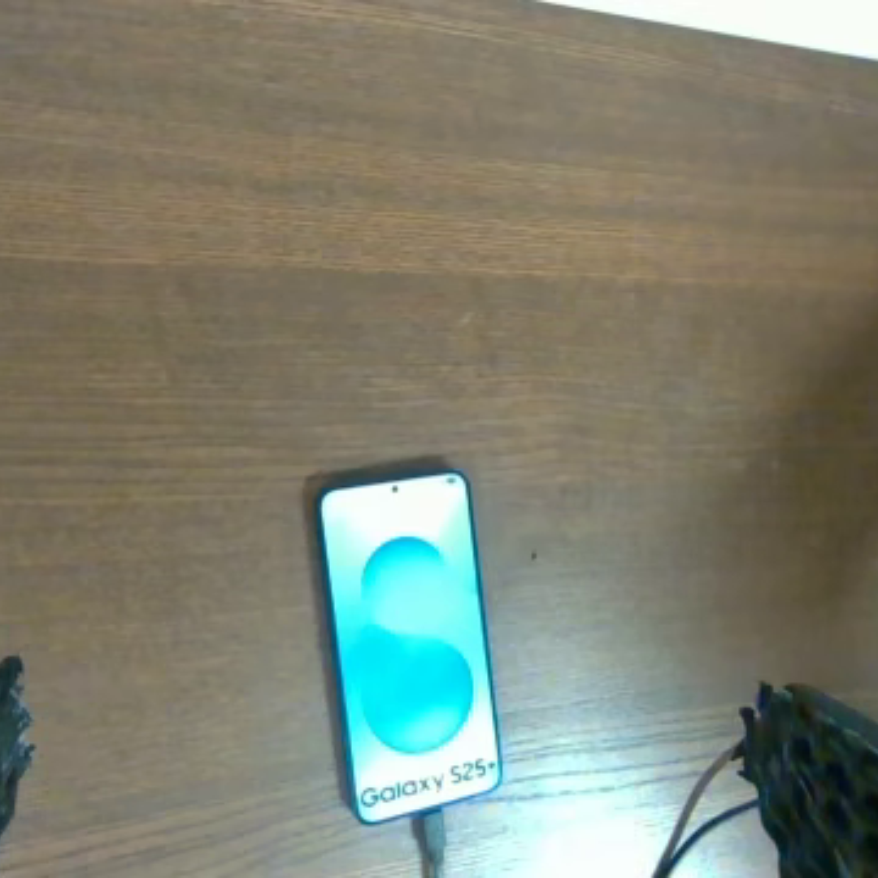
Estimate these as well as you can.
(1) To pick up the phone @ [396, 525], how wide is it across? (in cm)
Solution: Around 7.4 cm
